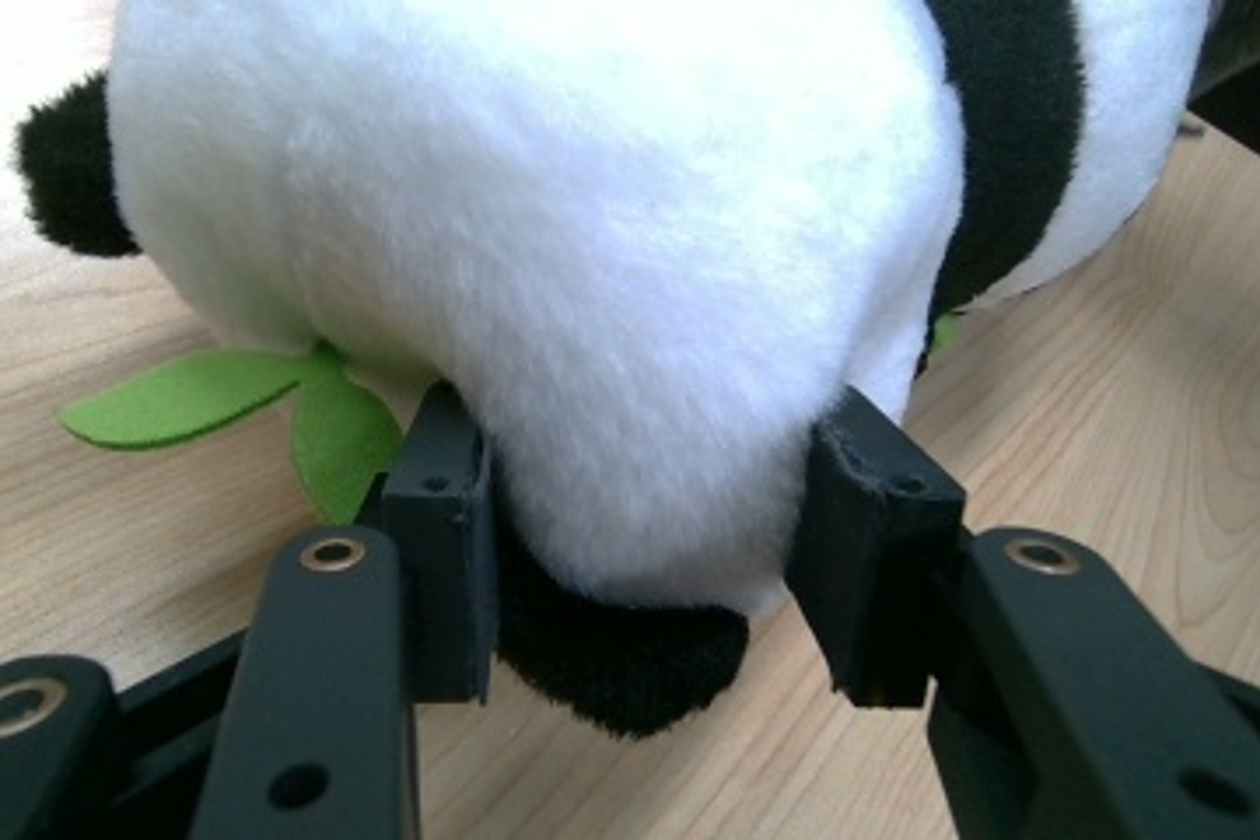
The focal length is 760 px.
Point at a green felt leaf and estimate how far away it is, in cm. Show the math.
Pixel: (344, 432)
Edges: (298, 468), (372, 399)
Size in the image = √((372 - 298)² + (468 - 399)²) = 101 px
True size ≈ 1.4 cm
Depth = focal length · true size / size in the image = 760 · 1.4 / 101 = 10.5 cm
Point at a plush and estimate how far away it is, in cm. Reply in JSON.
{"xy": [635, 215], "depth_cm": 7.8}
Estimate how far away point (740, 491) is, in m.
0.084
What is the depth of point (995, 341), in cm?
23.9
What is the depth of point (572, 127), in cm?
7.6
